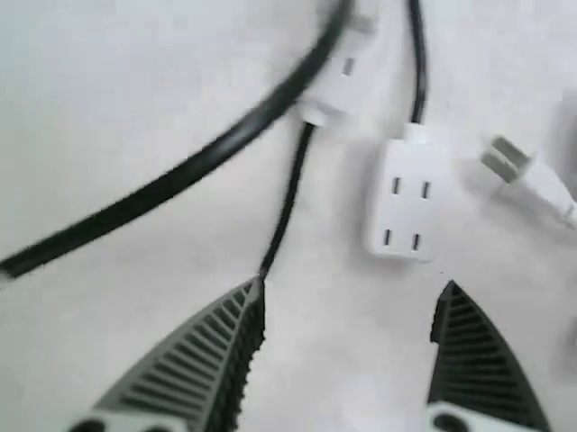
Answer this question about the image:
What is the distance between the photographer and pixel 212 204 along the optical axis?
0.204 m

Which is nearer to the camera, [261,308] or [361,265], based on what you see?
[261,308]

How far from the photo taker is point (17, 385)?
9.01 inches

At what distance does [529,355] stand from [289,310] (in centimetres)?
12.0

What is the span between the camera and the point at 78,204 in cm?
20.9

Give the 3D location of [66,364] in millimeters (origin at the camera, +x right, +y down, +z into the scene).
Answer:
(-122, 81, 224)

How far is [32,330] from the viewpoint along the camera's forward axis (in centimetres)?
22.3

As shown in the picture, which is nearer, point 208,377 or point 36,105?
point 208,377

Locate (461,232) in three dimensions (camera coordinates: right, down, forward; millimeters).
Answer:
(83, 8, 196)

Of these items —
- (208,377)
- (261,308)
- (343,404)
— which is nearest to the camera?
(208,377)

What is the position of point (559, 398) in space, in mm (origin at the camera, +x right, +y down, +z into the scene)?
(135, 91, 203)

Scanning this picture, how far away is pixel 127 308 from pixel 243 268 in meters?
0.067

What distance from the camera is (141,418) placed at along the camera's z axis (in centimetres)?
7.6

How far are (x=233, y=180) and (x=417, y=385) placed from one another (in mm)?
140

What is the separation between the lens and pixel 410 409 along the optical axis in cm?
21.1

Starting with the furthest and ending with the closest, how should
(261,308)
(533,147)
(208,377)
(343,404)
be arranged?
1. (343,404)
2. (533,147)
3. (261,308)
4. (208,377)

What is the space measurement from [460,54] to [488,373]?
0.144 m

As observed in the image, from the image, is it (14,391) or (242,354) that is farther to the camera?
(14,391)

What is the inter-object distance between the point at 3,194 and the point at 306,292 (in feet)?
0.543

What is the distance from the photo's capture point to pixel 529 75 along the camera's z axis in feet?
0.596

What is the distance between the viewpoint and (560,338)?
0.652 feet

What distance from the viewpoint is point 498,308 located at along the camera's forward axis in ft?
0.656
